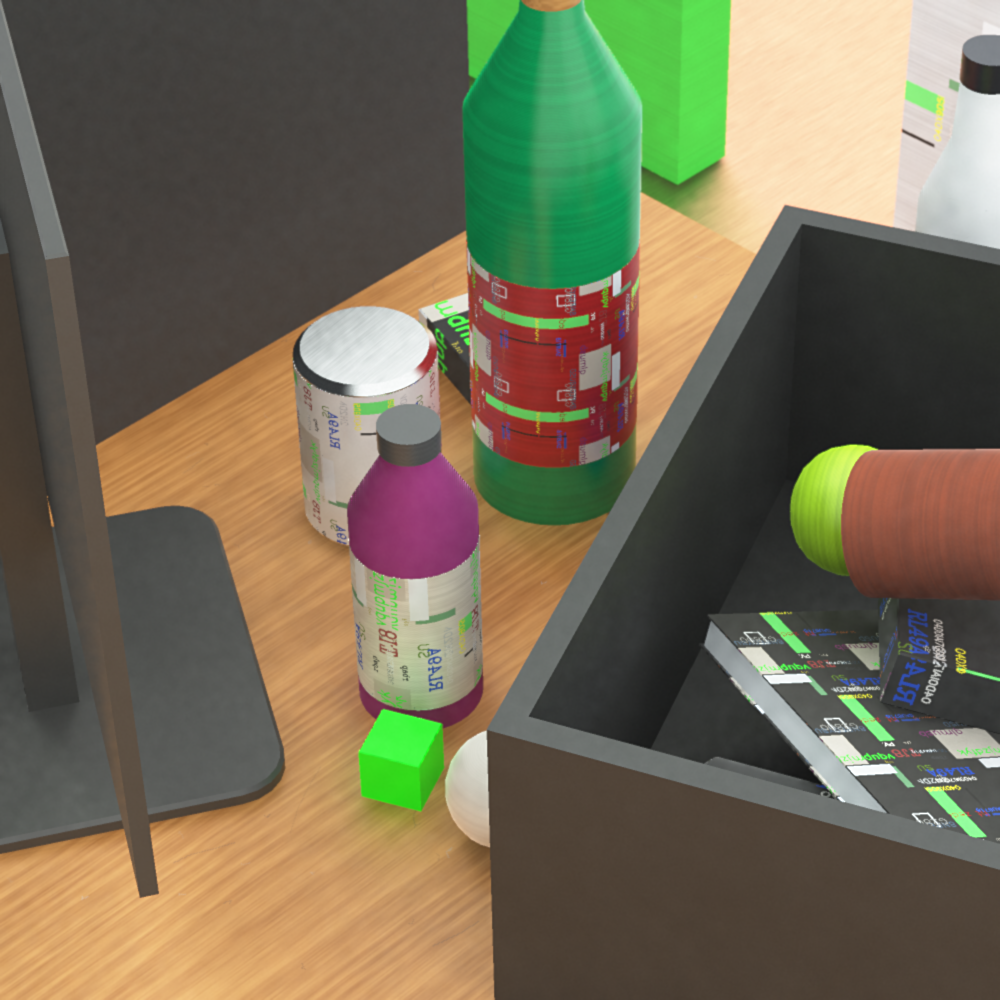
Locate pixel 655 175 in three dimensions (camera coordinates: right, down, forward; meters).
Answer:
(0.177, -0.370, 3.247)

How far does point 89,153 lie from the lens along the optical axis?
5.332ft

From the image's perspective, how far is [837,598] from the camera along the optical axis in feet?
4.79

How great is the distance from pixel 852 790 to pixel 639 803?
5.06 inches

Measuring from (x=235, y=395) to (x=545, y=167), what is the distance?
1.012 ft

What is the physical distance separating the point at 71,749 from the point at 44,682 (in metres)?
0.04

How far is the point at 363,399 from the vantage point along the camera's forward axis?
1.43m

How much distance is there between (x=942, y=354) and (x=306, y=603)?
34.9 centimetres

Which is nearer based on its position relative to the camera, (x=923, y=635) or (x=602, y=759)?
(x=602, y=759)

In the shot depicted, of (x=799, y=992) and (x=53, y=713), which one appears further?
(x=53, y=713)

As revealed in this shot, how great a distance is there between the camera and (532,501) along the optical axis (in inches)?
59.16

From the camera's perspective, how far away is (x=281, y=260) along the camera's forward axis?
5.868ft

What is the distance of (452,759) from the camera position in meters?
1.32

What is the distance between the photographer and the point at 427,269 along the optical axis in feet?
5.54

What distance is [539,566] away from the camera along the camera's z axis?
1.49 meters

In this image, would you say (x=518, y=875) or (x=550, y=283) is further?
(x=550, y=283)

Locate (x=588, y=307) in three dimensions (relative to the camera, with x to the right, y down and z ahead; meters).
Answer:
(0.044, -0.096, 1.422)
